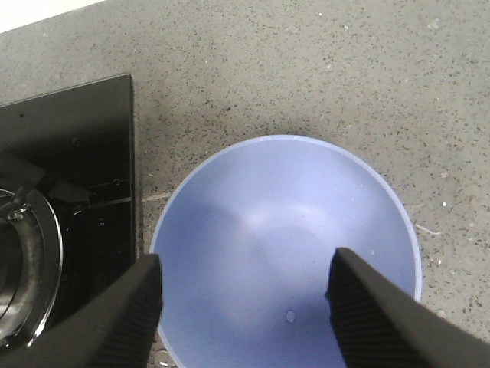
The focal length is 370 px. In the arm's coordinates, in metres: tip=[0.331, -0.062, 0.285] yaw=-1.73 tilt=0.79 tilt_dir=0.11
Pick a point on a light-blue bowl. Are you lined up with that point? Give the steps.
Light-blue bowl: at (250, 230)
Where the gripper would land, going straight down: (308, 306)
Error right in the image ≈ -0.038 m
Error up in the image ≈ 0.055 m
Image right, in the arm's axes = (cos(yaw), sin(yaw)) = (cos(-1.73), sin(-1.73)) = (-0.159, -0.987)
Image up, in the arm's axes = (-sin(yaw), cos(yaw)) = (0.987, -0.159)
Move = error right * image right + error up * image up = -0.038 * (-0.159, -0.987) + 0.055 * (0.987, -0.159) = (0.060, 0.029) m
New position = tip + move = (0.331, -0.062) + (0.060, 0.029) = (0.391, -0.033) m
Distance to move = sqrt(0.060^2 + 0.029^2) = 0.067 m
Lined up (within 0.02 m)? 0.067 >= 0.02, so no
